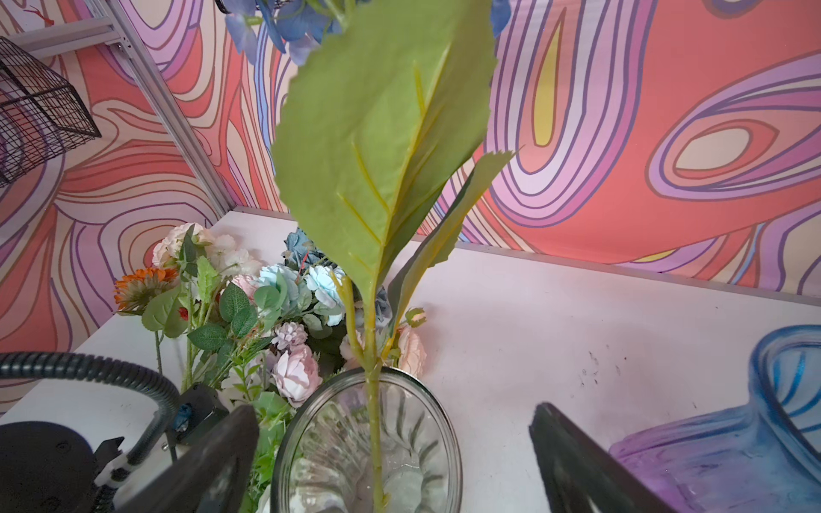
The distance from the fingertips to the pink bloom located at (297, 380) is 0.253m.
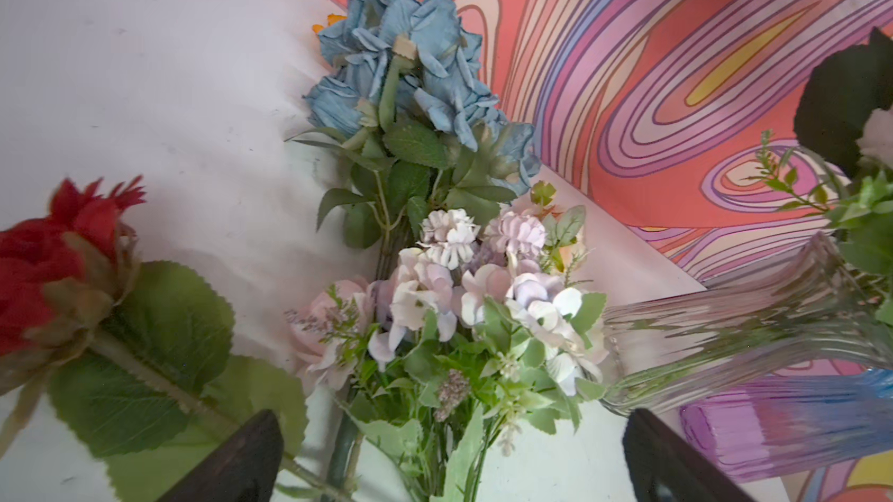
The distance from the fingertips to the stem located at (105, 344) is 0.149m.
